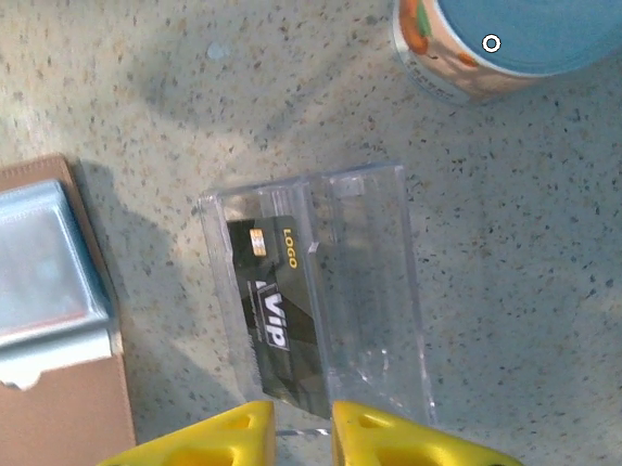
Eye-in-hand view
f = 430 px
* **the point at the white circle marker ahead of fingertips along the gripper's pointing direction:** 8.2 cm
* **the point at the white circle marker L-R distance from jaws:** right: 6.0 cm
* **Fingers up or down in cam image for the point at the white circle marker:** up
